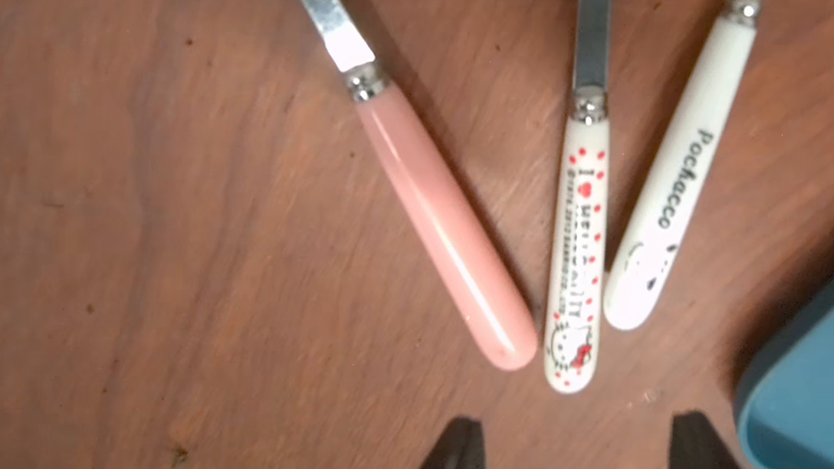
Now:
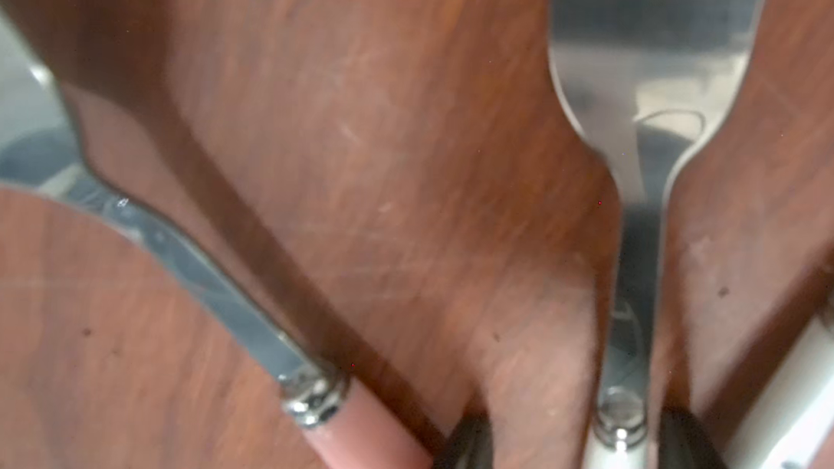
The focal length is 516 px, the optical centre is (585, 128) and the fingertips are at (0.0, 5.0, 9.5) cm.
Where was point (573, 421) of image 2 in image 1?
[553, 131]
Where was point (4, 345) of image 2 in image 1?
[120, 56]
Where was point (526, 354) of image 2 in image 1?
[519, 65]
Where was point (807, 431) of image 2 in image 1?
[717, 100]
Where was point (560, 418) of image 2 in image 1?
[544, 134]
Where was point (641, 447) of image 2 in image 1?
[604, 124]
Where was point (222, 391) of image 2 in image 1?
[286, 106]
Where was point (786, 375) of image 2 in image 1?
[703, 69]
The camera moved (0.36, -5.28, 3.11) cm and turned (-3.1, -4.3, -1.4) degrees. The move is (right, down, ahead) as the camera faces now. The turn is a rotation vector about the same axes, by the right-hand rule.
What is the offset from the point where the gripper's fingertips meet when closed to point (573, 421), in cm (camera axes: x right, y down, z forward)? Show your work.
In image 1: (553, 131)
Lens distortion: small
Without the rotation = (553, 131) rotated by (3.1, 4.3, 1.4) degrees = (592, 103)
Parallax in y = 103 - 421 = -318 px
Pixels from centre = 103 - 128 = -25 px
Depth = (focal length * move down - pixels from centre * move ahead) / parallax = (516 * (-5.28) - (-25) * 3.11) / (-318) = (-2724.48 - (-77.75)) / (-318) = -2646.73 / (-318) = 8.3 cm
Right of the camera ~ -0.2 cm
Down from the camera ~ 4.4 cm
From the fingertips = (right, down, depth) - fingertips = (-0.2, 4.4, 8.3) - (0.0, 5.0, 9.5) = (-0.2, -0.6, -1.2) cm
Between the fingers? maybe
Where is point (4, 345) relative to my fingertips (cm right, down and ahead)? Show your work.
In image 1: (120, 56)
Lens distortion: small
Without the rotation = (120, 56) rotated by (3.1, 4.3, 1.4) degrees = (184, 22)
Parallax in y = 22 - 345 = -323 px
Pixels from centre = 22 - 128 = -106 px
Depth = (focal length * move down - pixels from centre * move ahead) / parallax = (516 * (-5.28) - (-106) * 3.11) / (-323) = (-2724.48 - (-329.66)) / (-323) = -2394.82 / (-323) = 7.4 cm
Right of the camera ~ -8.4 cm
Down from the camera ~ 2.9 cm
From the fingertips = (right, down, depth) - fingertips = (-8.4, 2.9, 7.4) - (0.0, 5.0, 9.5) = (-8.4, -2.1, -2.1) cm
Between the fingers? no
